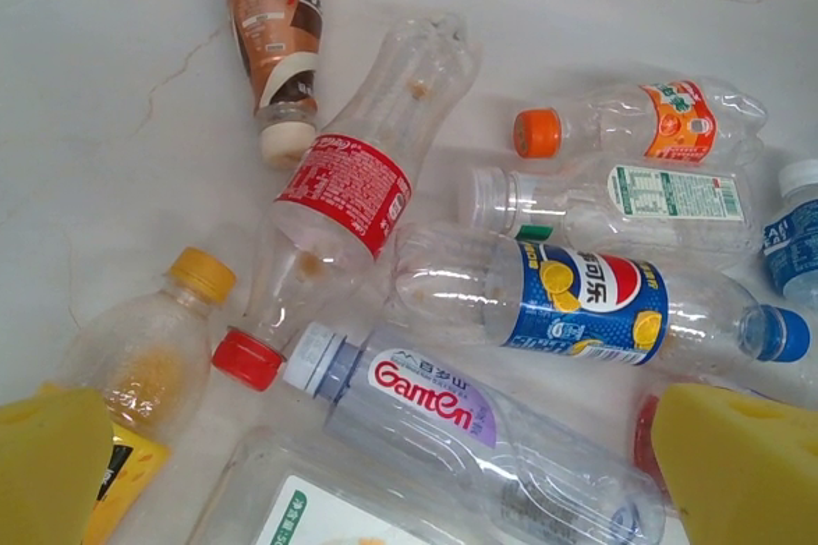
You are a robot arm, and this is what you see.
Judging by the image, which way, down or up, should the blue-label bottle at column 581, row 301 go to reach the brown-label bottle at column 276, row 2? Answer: Up
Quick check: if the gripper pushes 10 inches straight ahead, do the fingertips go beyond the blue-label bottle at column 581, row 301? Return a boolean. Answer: True
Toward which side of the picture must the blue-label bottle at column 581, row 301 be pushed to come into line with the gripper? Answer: Left
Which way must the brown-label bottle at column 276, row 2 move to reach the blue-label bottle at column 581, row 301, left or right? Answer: Right
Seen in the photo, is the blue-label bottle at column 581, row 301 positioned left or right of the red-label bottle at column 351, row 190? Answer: Right
